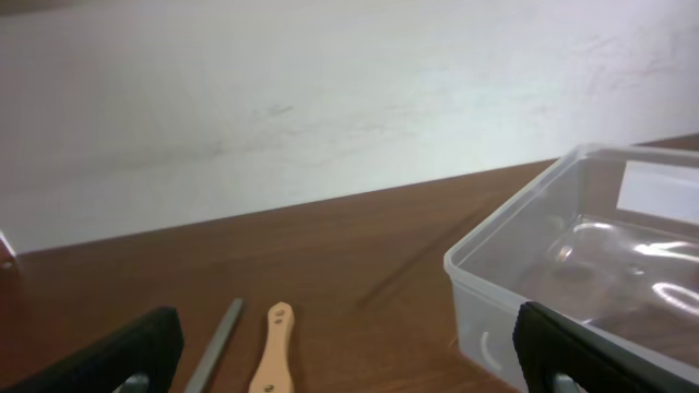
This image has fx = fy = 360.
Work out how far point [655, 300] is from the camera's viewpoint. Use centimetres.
Relative to the camera, point [655, 300] sits at a depth of 32.7 centimetres.
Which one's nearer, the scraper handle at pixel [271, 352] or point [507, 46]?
Of the two, the scraper handle at pixel [271, 352] and point [507, 46], the one nearest the camera is the scraper handle at pixel [271, 352].
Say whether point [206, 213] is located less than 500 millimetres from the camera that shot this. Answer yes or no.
No.
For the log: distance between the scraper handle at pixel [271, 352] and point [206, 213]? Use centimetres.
Going straight from the scraper handle at pixel [271, 352] to point [206, 213] covers 38.2 centimetres.
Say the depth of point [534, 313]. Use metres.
From the viewpoint of this photo, point [534, 313] is 0.087 metres away.
